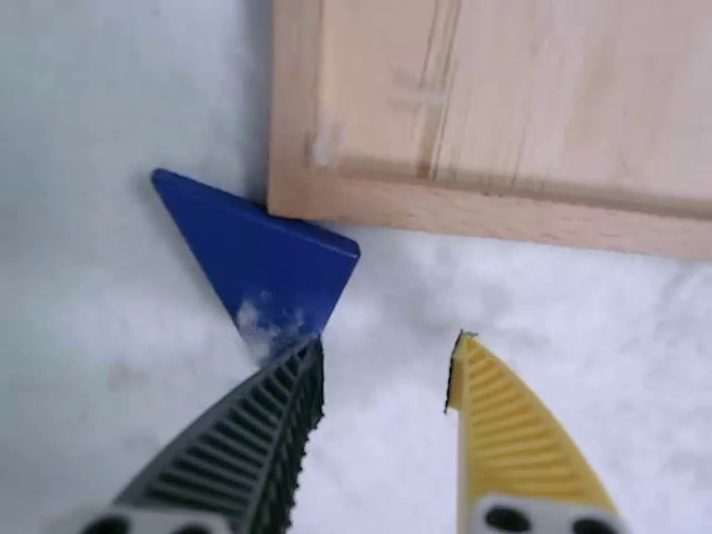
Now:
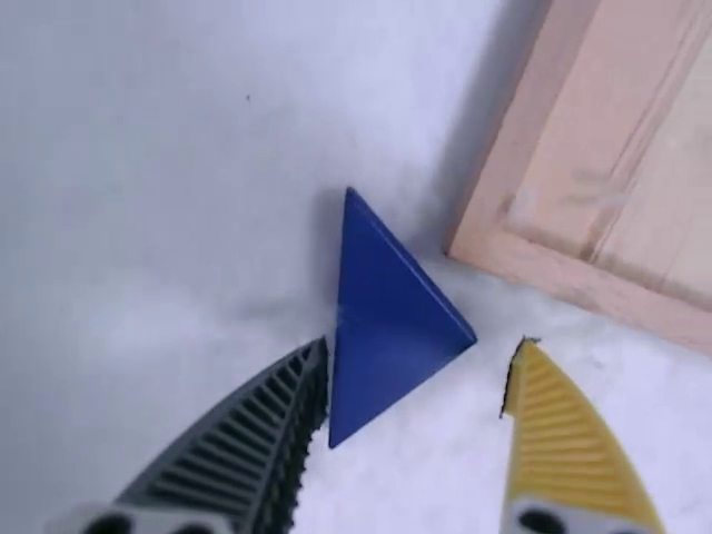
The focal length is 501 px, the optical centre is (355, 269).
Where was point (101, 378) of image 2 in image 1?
[5, 338]
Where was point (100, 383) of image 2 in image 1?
[6, 342]
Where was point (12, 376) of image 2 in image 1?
out of view
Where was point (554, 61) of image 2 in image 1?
out of view
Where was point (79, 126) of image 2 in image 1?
out of view
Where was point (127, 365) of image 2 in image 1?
[23, 321]
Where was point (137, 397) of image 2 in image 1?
[45, 350]
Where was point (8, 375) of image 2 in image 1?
out of view
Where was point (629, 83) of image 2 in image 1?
out of view
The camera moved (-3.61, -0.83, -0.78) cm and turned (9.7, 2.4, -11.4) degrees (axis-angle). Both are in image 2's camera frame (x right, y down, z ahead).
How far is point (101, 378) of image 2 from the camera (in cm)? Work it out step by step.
In image 1: (5, 338)
Lens distortion: small
Without the rotation = (5, 338) rotated by (-9.7, -2.4, 11.4) degrees = (-53, 352)
Parallax in x = -53 − 101 = -154 px
Pixels from centre = -53 − 355 = -408 px
Depth = (focal length × move right − pixels from centre × move ahead) ÷ parallax = (501 × (-3.61) − (-408) × (-0.78)) ÷ (-154) = (-1808.61 − 318.24) ÷ (-154) = -2126.85 ÷ (-154) = 13.8 cm
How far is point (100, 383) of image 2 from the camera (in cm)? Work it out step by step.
In image 1: (6, 342)
Lens distortion: small
Without the rotation = (6, 342) rotated by (-9.7, -2.4, 11.4) degrees = (-53, 356)
Parallax in x = -53 − 100 = -153 px
Pixels from centre = -53 − 355 = -408 px
Depth = (focal length × move right − pixels from centre × move ahead) ÷ parallax = (501 × (-3.61) − (-408) × (-0.78)) ÷ (-153) = (-1808.61 − 318.24) ÷ (-153) = -2126.85 ÷ (-153) = 13.9 cm
